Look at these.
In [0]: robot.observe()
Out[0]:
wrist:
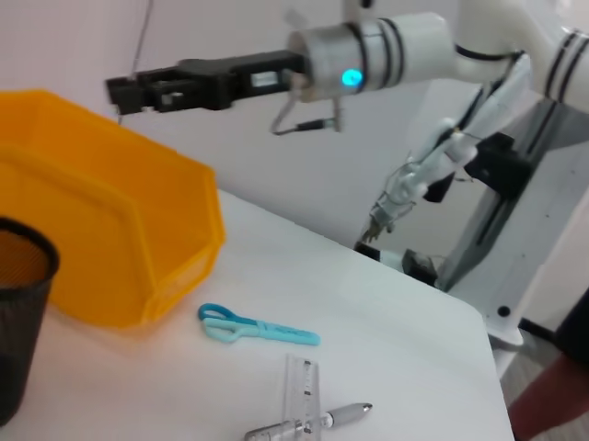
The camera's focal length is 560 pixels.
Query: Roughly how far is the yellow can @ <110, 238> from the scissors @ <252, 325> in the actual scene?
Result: 0.17 metres
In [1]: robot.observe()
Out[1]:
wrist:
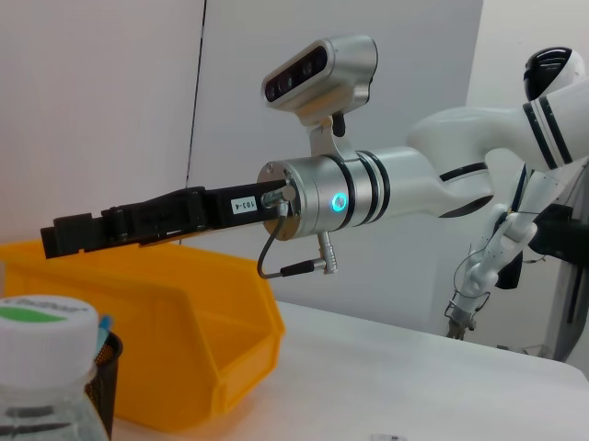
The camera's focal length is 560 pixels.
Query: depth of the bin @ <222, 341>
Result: 0.54 metres
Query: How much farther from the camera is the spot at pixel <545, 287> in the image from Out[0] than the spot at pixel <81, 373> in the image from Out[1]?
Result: 2.61 metres
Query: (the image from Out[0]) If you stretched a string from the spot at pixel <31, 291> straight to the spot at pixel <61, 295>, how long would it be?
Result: 0.15 metres
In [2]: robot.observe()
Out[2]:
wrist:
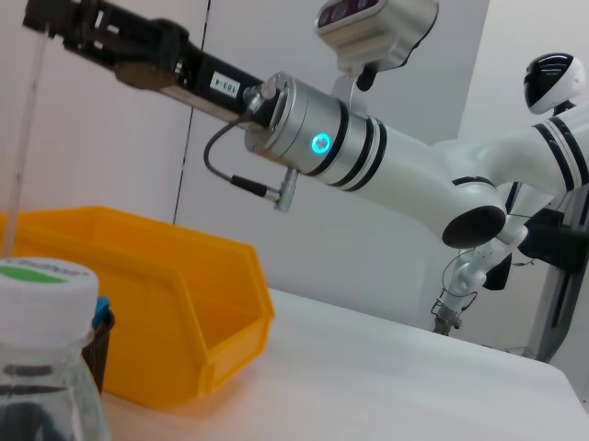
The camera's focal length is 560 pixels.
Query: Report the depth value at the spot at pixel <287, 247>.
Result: 0.86 metres
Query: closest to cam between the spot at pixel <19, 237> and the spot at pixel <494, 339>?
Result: the spot at pixel <19, 237>
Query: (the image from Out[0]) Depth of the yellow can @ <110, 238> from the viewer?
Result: 0.40 metres
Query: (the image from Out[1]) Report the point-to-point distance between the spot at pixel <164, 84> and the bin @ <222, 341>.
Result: 0.40 metres
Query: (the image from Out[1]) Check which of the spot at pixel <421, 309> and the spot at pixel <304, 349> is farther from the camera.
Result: the spot at pixel <421, 309>
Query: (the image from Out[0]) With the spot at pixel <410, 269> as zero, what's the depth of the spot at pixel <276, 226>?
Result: -1.45 metres
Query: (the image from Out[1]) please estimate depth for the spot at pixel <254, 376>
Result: 0.48 metres
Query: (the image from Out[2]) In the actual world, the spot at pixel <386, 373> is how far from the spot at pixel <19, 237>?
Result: 0.39 metres
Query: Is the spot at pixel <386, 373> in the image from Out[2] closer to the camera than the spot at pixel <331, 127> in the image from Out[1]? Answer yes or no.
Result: no
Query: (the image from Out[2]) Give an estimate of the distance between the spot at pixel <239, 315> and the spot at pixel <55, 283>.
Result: 0.39 metres
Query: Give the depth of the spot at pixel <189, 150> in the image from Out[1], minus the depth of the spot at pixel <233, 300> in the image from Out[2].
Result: 0.34 metres
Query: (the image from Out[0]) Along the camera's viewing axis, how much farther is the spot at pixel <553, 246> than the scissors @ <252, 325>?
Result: 1.44 metres
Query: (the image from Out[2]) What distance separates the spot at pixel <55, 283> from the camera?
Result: 0.16 metres
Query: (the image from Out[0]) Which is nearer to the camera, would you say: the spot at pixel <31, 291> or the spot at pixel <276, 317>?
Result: the spot at pixel <31, 291>
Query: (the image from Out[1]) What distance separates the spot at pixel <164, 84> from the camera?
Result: 0.77 metres
